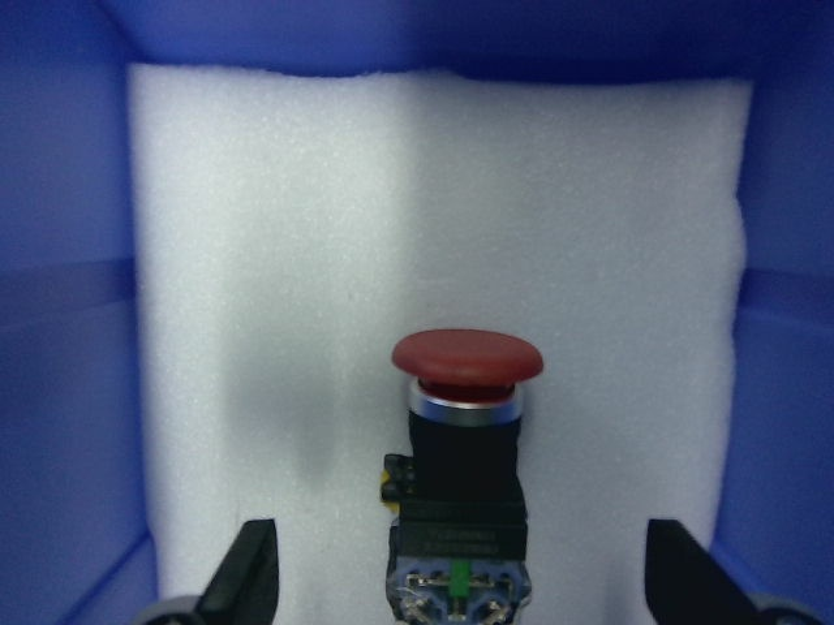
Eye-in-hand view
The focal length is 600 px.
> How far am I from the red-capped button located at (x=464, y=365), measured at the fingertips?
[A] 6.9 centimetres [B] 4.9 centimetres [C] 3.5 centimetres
B
